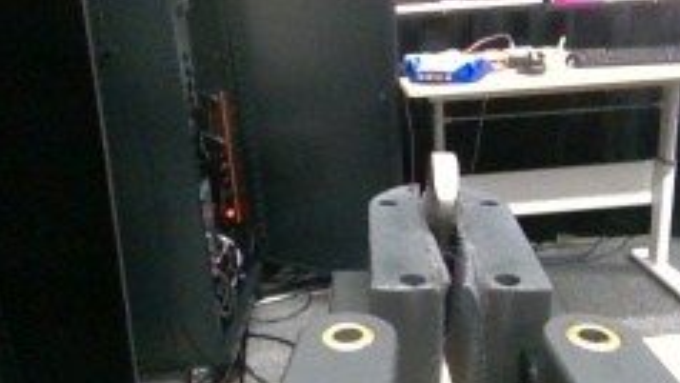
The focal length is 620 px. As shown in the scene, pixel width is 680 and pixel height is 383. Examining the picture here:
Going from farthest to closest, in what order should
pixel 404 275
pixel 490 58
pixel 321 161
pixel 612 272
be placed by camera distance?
1. pixel 612 272
2. pixel 321 161
3. pixel 490 58
4. pixel 404 275

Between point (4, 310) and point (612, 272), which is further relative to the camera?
point (612, 272)

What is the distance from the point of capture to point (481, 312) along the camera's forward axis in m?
0.079

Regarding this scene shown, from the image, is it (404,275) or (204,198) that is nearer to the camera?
(404,275)

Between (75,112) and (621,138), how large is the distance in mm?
1679

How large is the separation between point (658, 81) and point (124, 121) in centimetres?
122.1

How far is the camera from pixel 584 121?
203.0 cm

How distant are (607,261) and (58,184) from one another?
5.704 feet

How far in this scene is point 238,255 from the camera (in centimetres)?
189.2

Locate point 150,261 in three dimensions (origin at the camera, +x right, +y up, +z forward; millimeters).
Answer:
(-442, -164, 1472)

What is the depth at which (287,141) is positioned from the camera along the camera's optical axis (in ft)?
6.205

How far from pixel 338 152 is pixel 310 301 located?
1.768ft

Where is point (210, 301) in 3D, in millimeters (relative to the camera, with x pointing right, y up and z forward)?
(-317, -271, 1538)

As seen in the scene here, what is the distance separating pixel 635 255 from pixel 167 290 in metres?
1.546

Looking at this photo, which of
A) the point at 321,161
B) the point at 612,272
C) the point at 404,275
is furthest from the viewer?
the point at 612,272

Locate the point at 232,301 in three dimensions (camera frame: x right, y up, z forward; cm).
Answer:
(-30.1, -31.3, 177.2)

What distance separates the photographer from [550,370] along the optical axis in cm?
6.8

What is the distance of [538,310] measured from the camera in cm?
7.8

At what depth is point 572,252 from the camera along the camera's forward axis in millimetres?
2201

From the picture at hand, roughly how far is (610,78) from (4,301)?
55.89 inches

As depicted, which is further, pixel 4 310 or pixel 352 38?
pixel 352 38

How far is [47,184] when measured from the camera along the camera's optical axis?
48.45 inches

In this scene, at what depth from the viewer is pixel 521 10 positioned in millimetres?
1898
